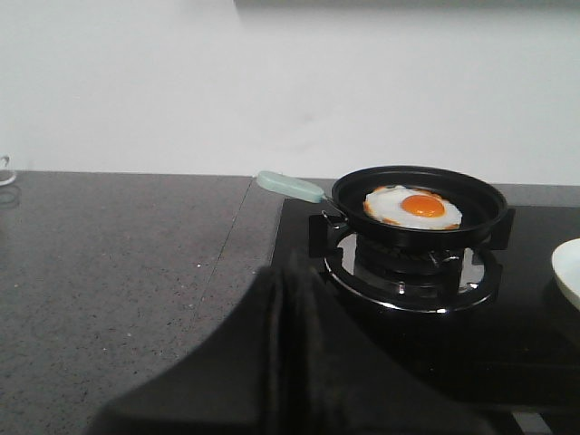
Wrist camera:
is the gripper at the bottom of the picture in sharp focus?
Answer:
no, it's dark and blurry.
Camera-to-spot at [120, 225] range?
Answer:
Approx. 58.1 centimeters
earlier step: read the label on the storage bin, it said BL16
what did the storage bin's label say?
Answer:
the storage bin's label said BL16.
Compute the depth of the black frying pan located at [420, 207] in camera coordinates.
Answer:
Approx. 44.3 centimeters
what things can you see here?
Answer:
there's a black pan with a fried egg in it on a stove burner, a speckled grey counter, part of a white dish at the right and a dark blurry gripper in front.
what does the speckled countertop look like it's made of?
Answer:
stone or a stone-look laminate
